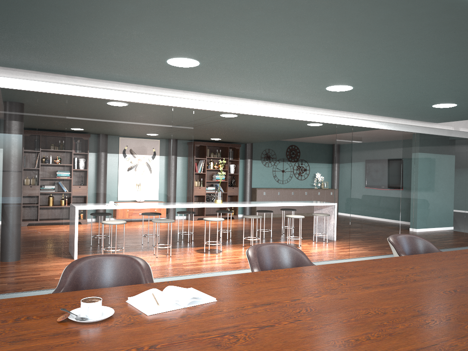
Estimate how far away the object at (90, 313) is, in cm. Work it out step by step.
Edge pixels: (67, 317), (114, 311)
Physical size ≈ 15.4 cm
Apparent size = √((114 − 67)² + (317 − 311)²) = 47 px
Focal length ≈ 410 px
Distance from the camera = focal length × physical size ÷ apparent size = 410 × 15.4 ÷ 47 = 134.3 cm
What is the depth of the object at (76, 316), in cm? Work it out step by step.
Edge pixels: (60, 309), (87, 319)
Physical size ≈ 9.4 cm
Apparent size = √((87 − 60)² + (319 − 309)²) = 29 px
Distance from the camera = focal length × physical size ÷ apparent size = 410 × 9.4 ÷ 29 = 132.9 cm
